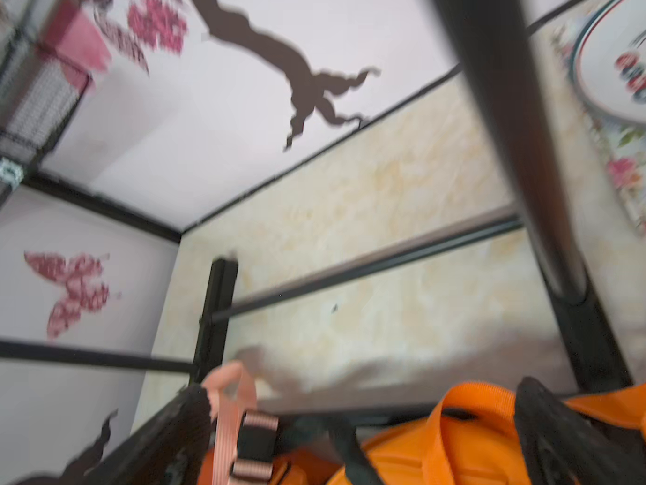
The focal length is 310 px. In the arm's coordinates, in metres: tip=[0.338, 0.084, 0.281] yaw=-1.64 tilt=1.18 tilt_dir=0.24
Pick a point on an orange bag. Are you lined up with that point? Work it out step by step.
Orange bag: at (449, 465)
Where the gripper would land if lowered vertically: (548, 441)
Gap right in the picture ≈ -0.050 m
Gap up in the picture ≈ -0.015 m
Picture right, in the arm's axes = (cos(yaw), sin(yaw)) = (cos(-1.64), sin(-1.64)) = (-0.069, -0.998)
Picture up, in the arm's axes = (-sin(yaw), cos(yaw)) = (0.998, -0.069)
Move = gap right × picture right + gap up × picture up = -0.050 × (-0.069, -0.998) + (-0.015) × (0.998, -0.069) = (-0.012, 0.051) m
New position = tip + move = (0.338, 0.084) + (-0.012, 0.051) = (0.326, 0.135) m
Length of the move = √((-0.012)² + 0.051²) = 0.052 m
Lined up (within 0.02 m)? 0.052 ≥ 0.02, so no
